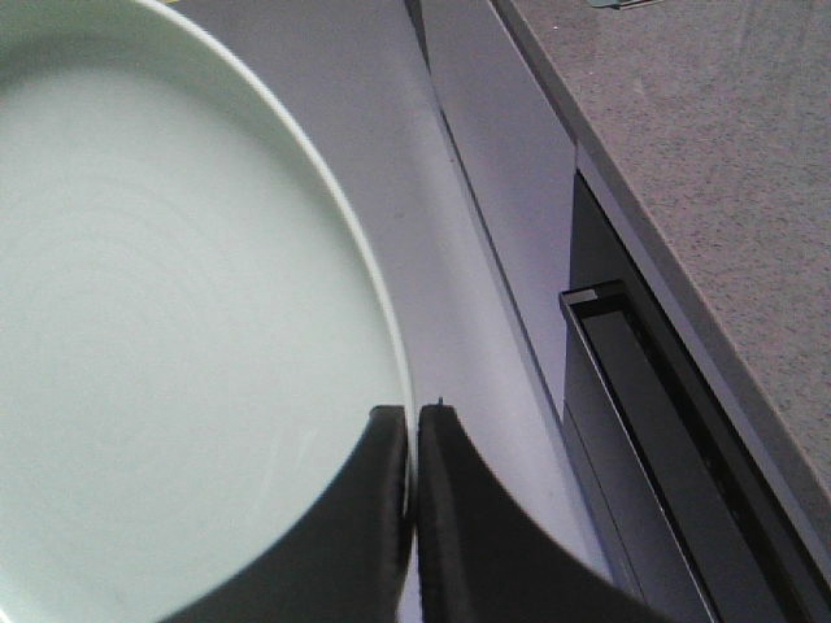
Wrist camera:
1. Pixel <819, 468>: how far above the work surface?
0.000 m
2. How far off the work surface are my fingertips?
0.292 m
